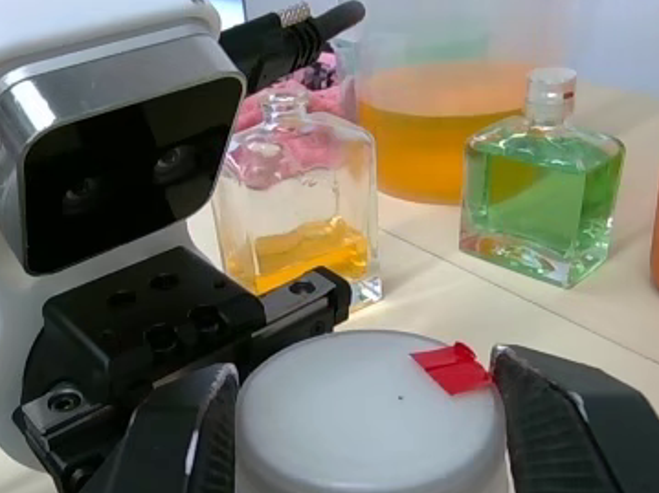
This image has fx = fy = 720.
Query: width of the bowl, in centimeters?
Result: not visible
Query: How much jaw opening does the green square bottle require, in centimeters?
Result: 9.6
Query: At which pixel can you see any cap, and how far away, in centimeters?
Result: 369,424, 9.5 cm
